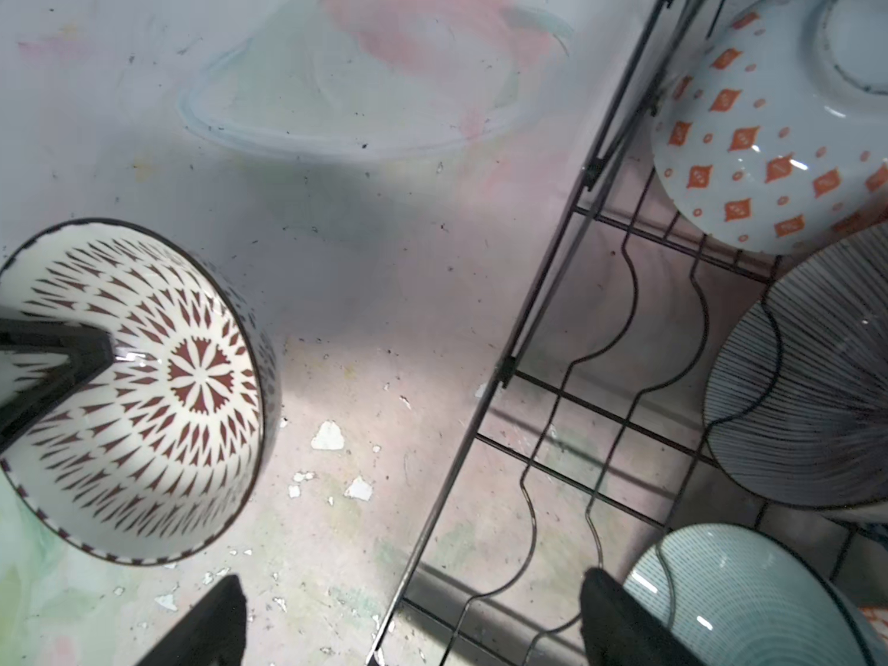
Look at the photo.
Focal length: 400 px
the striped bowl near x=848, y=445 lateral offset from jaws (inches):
right by 7.7
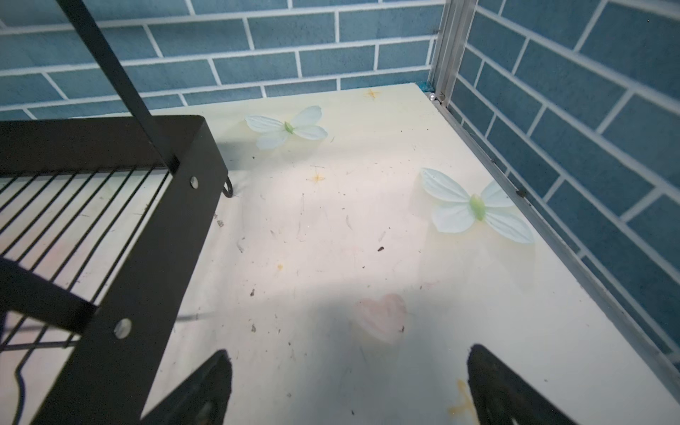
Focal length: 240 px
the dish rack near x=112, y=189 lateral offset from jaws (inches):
left by 9.2
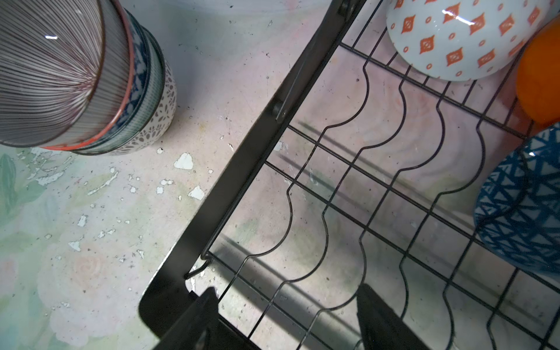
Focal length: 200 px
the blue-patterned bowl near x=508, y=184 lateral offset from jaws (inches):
right by 7.4
